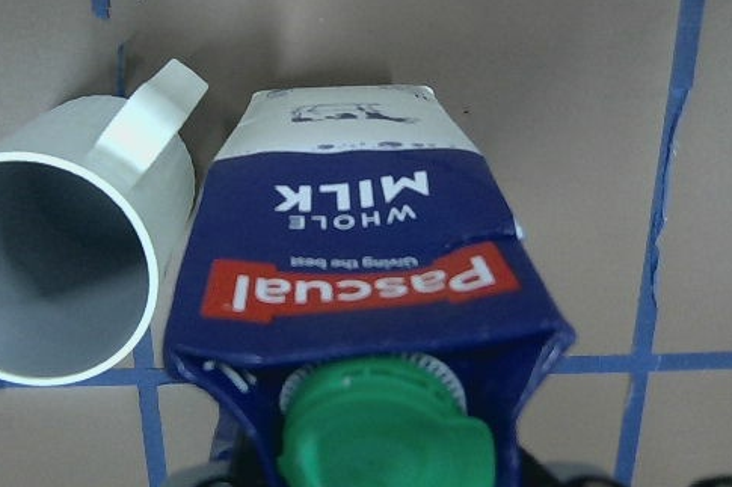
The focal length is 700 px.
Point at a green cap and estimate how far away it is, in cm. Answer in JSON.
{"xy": [384, 454], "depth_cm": 11.1}
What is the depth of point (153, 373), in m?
0.345
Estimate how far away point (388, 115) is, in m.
0.222
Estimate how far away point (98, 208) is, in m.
0.314
